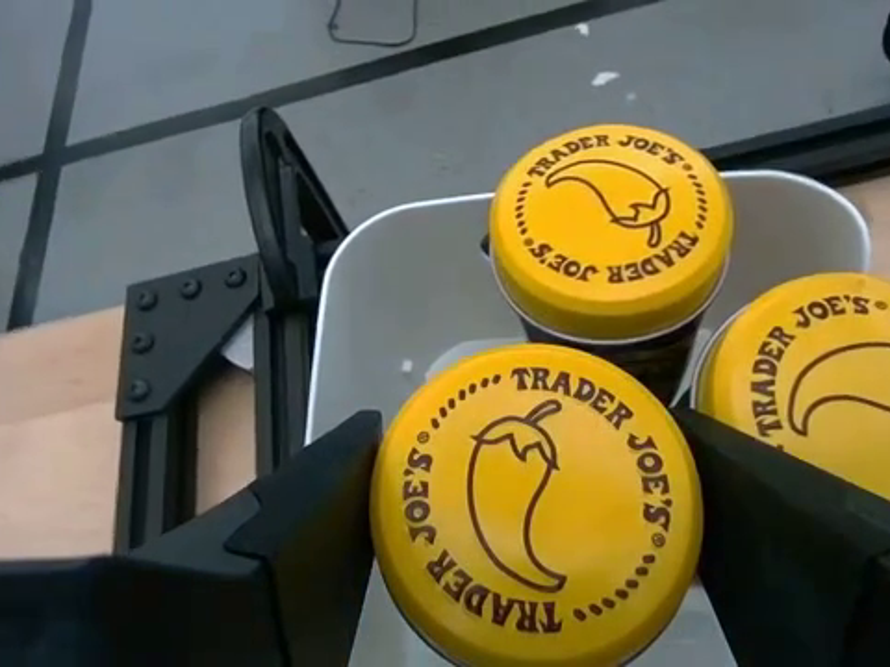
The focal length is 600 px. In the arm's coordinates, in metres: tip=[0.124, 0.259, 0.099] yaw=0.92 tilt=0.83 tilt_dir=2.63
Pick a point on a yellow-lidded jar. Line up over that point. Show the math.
Yellow-lidded jar: pixel (534, 491)
Where the gripper would land: (518, 444)
Offset right in the picture ≈ 0.004 m
Offset up in the picture ≈ -0.013 m
Picture right, in the arm's axes = (cos(yaw), sin(yaw)) = (cos(0.92), sin(0.92)) = (0.606, 0.796)
Picture up, in the arm's axes = (-sin(yaw), cos(yaw)) = (-0.796, 0.606)
Move = offset right × picture right + offset up × picture up = 0.004 × (0.606, 0.796) + (-0.013) × (-0.796, 0.606) = (0.013, -0.005) m
Goal = tip + move = (0.124, 0.259) + (0.013, -0.005) = (0.137, 0.254) m
Distance to move = √(0.013² + (-0.005)²) = 0.014 m
Already lined up (within 0.02 m)? 0.014 < 0.02, so yes
